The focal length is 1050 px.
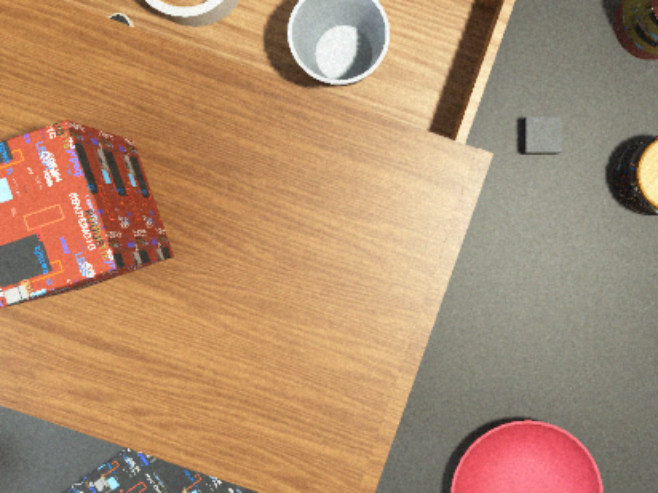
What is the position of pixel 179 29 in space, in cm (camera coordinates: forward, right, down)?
(93.9, -13.1, -19.1)

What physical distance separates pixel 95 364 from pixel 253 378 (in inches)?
4.62

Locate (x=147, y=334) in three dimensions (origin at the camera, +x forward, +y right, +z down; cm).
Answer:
(80.2, -13.4, 6.5)

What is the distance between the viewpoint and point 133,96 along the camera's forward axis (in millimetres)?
797

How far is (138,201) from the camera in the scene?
2.437ft

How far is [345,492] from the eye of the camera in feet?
2.616

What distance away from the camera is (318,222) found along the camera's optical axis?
79.3 cm

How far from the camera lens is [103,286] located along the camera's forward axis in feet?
2.633

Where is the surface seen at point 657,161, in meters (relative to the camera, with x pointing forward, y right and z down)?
(0.976, 0.311, -0.080)

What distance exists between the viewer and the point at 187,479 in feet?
3.616

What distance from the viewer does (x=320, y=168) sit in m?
0.792

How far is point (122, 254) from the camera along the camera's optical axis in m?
0.652

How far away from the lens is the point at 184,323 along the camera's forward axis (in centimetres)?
80.0
